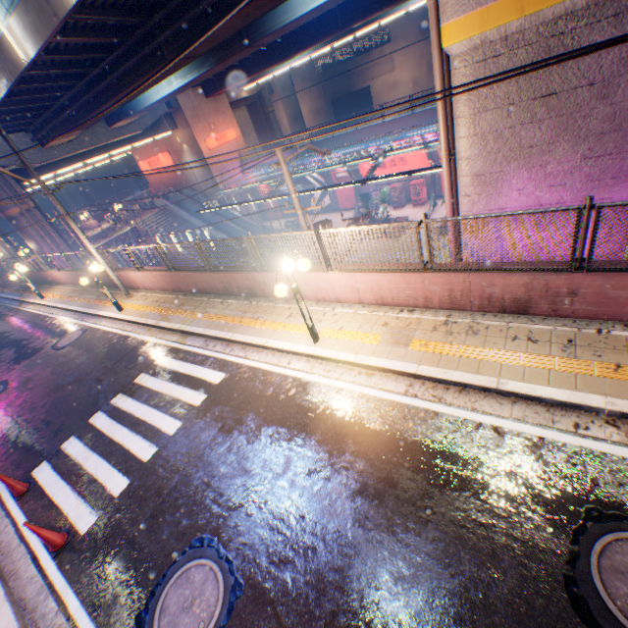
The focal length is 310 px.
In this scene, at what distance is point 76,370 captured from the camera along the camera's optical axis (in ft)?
37.0

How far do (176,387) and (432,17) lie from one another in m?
9.96

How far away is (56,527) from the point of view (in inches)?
244

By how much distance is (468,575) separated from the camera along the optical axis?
12.4 ft

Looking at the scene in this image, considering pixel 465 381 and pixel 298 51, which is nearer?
pixel 465 381

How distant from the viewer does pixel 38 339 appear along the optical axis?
49.6 ft

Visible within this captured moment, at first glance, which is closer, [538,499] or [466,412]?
[538,499]

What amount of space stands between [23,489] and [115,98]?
707 inches

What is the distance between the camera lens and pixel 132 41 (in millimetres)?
13141

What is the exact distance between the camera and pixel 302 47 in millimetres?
25312

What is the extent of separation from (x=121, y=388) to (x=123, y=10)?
13.7 metres

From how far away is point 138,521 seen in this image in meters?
5.72

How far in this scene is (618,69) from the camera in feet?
15.9

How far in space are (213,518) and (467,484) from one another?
413cm

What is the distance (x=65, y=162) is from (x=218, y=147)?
1444 centimetres

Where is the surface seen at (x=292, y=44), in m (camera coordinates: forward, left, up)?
(25.53, 1.72, 21.90)

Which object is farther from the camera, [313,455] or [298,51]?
[298,51]

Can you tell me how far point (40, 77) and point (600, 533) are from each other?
24.6 m

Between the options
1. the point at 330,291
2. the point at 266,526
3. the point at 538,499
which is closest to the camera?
the point at 538,499

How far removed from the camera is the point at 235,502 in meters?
5.42

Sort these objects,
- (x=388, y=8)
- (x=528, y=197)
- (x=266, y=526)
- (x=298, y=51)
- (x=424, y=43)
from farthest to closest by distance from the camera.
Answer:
(x=424, y=43) > (x=298, y=51) > (x=388, y=8) > (x=528, y=197) > (x=266, y=526)

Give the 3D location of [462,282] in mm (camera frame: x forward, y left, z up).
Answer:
(6586, -3118, 669)

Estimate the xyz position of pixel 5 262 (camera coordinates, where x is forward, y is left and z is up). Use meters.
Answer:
(31.53, 30.99, 5.17)
